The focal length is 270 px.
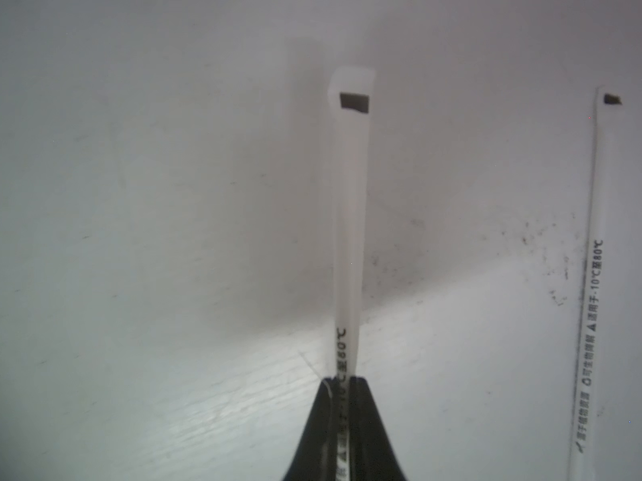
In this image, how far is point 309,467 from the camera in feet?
0.199

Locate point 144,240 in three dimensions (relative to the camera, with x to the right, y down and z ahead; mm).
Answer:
(-72, 0, 115)

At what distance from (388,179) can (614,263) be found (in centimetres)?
12.9

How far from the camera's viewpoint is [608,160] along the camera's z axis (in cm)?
12.5

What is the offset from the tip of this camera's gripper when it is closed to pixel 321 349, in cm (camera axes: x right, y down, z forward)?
(-0.5, -0.3, 3.2)

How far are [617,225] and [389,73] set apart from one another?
137 mm

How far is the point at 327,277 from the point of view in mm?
123

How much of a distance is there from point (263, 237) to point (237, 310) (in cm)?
3.2

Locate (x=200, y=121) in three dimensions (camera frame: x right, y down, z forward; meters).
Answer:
(-0.048, -0.045, 0.111)

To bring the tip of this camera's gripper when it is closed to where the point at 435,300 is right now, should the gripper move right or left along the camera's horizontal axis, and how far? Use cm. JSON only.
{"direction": "right", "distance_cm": 5.0}

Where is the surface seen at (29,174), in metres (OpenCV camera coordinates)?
(-0.111, -0.023, 0.109)

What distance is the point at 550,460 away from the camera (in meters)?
0.143

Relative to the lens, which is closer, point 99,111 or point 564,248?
point 99,111

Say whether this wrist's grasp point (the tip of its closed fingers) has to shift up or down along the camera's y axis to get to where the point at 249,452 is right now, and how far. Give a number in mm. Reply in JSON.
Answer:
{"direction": "down", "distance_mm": 43}

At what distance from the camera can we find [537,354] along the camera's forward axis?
13.5 centimetres

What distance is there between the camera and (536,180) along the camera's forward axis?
0.124 metres

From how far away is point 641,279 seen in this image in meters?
0.134

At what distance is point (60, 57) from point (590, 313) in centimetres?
26.0

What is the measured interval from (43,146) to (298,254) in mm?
104

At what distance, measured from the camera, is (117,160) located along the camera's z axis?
111mm

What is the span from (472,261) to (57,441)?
19.8cm

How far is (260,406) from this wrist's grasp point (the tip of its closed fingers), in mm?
52

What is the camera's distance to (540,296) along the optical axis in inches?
5.18
